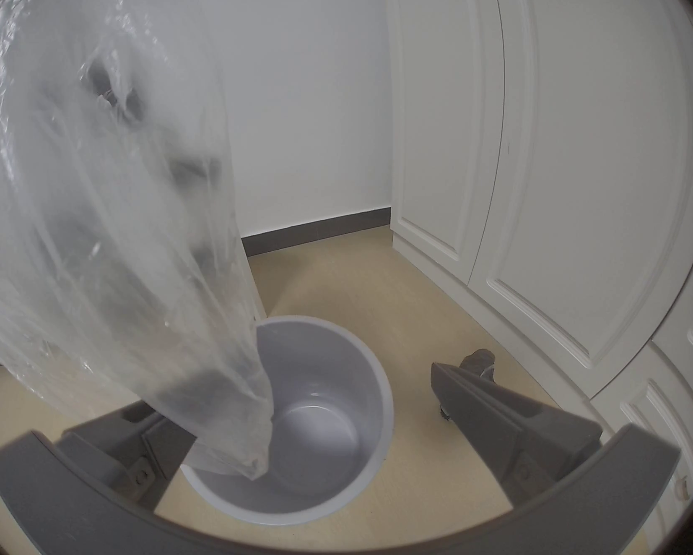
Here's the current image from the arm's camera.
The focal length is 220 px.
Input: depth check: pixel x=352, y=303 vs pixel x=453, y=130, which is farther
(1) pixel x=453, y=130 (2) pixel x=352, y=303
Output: 2
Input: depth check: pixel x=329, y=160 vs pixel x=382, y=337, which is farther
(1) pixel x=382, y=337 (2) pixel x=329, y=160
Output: 2
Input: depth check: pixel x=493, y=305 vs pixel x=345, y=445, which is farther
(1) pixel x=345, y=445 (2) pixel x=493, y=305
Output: 2
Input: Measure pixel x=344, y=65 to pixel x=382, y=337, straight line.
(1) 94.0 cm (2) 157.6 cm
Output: 1
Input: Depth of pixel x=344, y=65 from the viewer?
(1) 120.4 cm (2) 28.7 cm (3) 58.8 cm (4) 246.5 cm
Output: 3
